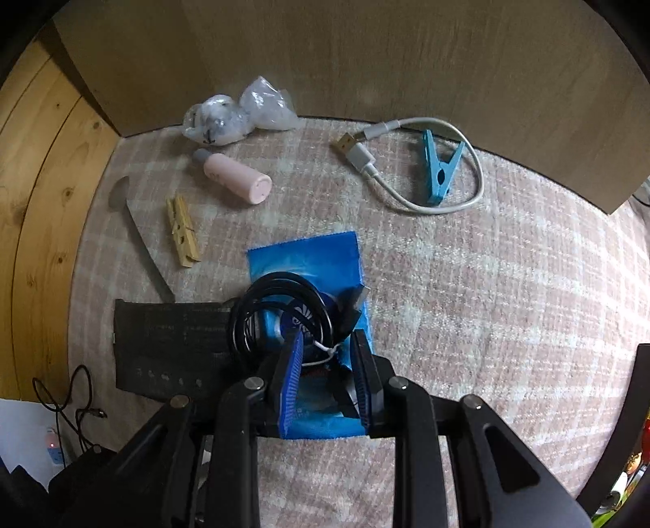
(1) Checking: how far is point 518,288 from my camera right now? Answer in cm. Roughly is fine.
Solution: I'd estimate 13 cm.
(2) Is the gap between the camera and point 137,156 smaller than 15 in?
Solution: yes
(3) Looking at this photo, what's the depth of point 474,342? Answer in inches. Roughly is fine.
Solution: Looks like 5 in.
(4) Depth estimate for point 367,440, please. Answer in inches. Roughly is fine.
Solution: Estimated at 5 in.
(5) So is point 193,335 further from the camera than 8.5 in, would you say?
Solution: no
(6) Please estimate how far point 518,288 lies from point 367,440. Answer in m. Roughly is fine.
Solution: Just about 0.14 m.
